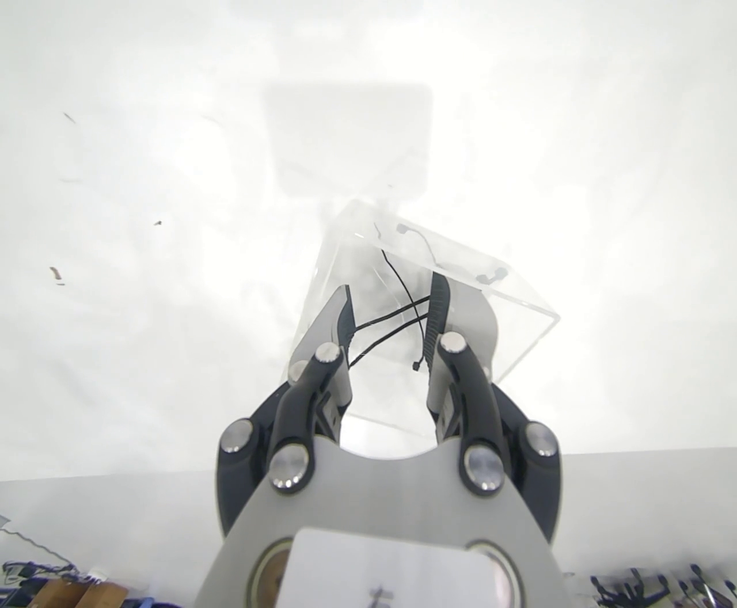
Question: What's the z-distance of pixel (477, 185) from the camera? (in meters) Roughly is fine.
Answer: 0.12

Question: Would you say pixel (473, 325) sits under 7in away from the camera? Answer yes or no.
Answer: Yes

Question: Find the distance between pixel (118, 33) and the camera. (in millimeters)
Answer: 93

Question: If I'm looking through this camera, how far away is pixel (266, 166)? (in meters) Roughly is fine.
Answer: 0.11

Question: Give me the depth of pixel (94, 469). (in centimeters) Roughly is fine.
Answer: 25

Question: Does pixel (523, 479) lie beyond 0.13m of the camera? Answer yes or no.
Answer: No

